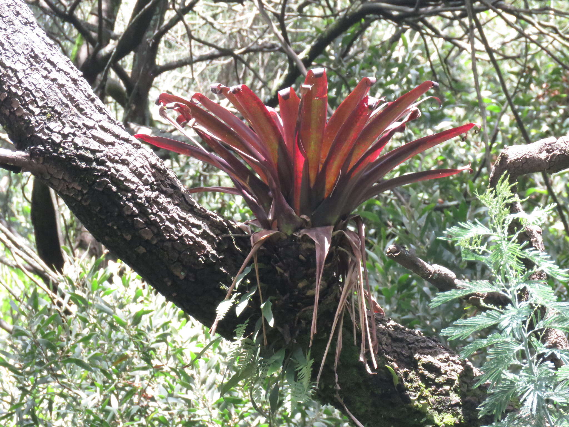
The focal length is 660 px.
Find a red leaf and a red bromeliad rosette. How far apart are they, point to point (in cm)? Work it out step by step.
Red leaf: at (404, 182), depth ≈ 125.0 cm
Red bromeliad rosette: at (305, 162), depth ≈ 114.0 cm
Offset in the image plane ≈ 19.6 cm
Depth offset = 125.0 − 114.0 = 11.0 cm
Straight-line distance = √(offset in the image plane² + depth offset²) = √(19.6² + 11.0²) = 22.5 cm
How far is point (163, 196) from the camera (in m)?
1.159
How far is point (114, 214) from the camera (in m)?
1.122
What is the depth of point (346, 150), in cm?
118.3
